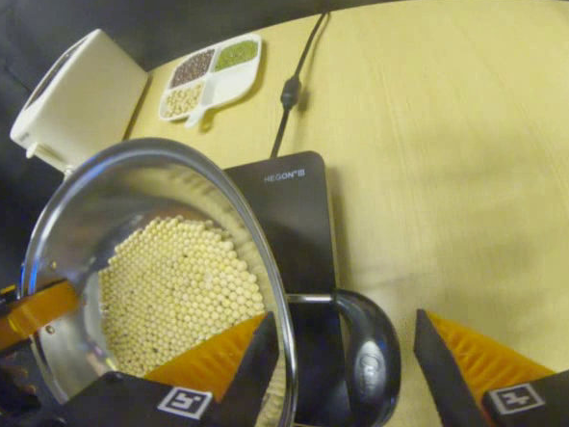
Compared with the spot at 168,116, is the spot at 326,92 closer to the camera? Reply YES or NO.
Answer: YES
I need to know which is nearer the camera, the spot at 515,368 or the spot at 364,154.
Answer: the spot at 515,368
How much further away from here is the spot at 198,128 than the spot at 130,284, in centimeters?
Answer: 11.7 cm
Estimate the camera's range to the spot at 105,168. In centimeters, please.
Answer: 21.0 cm
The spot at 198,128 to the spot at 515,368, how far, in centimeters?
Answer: 38.9 cm
